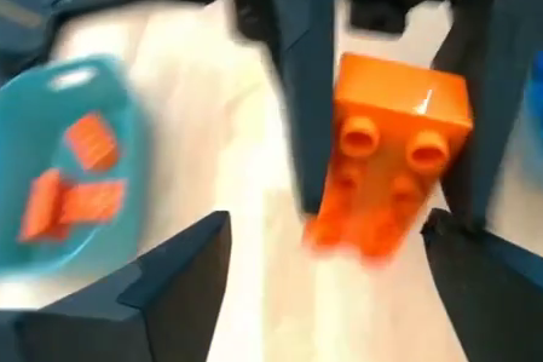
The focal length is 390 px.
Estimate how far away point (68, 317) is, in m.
0.042
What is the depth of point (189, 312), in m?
0.074
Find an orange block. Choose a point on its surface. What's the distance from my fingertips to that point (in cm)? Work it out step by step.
Where the fingertips would meet: at (330, 234), depth ~ 11.0 cm
Orange block: at (403, 111), depth ~ 8.6 cm
Forward = object depth - fingertip depth = 8.6 - 11.0 = -2.4 cm
Right of the fingertips ~ 1.4 cm
Down from the fingertips ~ -3.1 cm
Distance = sqrt(forward**2 + right**2 + down**2) = sqrt((-2.4)**2 + 1.4**2 + (-3.1)**2) = 4.2 cm
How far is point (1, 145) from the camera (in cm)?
38.9
